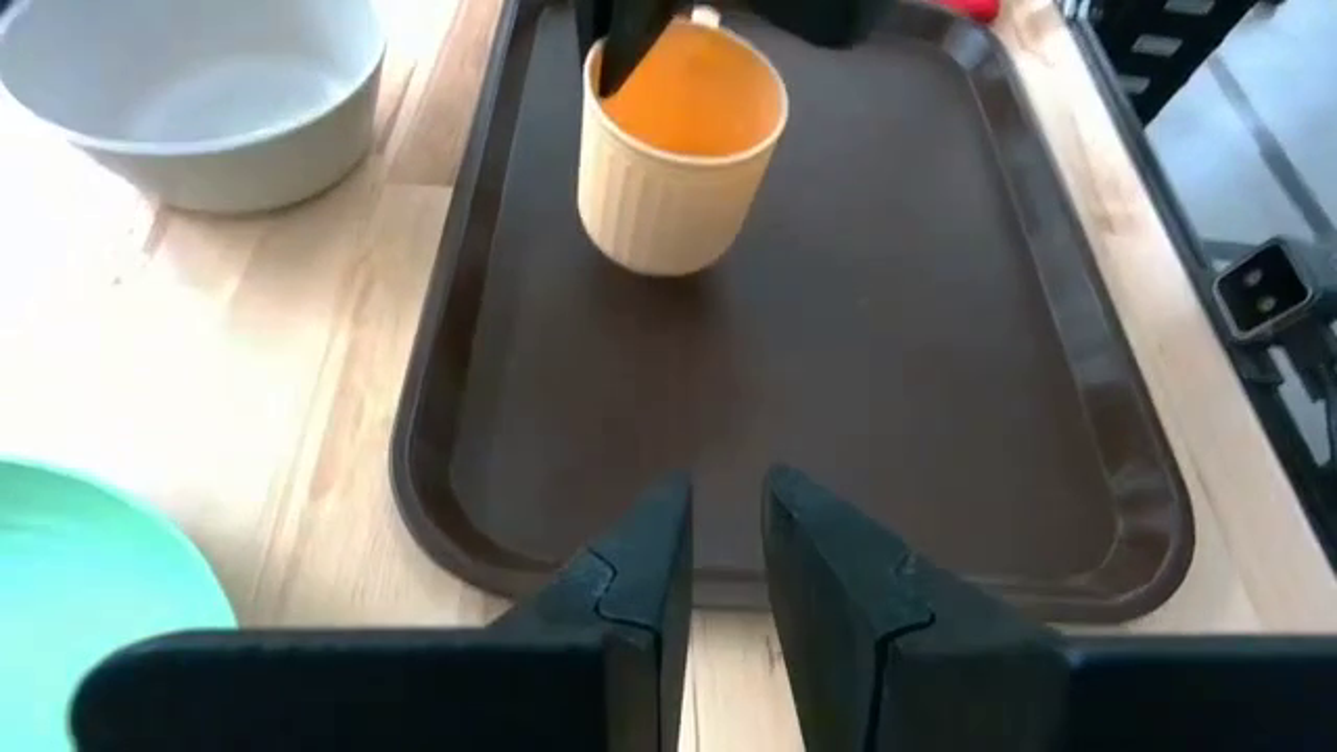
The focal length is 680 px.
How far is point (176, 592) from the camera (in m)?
0.23
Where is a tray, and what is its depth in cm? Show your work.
Position in the image: (893, 354)
Edge pixels: (432, 288), (1114, 317)
Apparent span = √((1114 − 432)² + (317 − 288)²) = 683 px
Physical span ≈ 35.2 cm
Distance = focal length × physical span ÷ apparent span = 680 × 35.2 ÷ 683 = 35.0 cm
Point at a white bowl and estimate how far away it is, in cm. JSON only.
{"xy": [212, 92], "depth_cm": 39.0}
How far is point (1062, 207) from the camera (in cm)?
40.1
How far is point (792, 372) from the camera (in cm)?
34.2
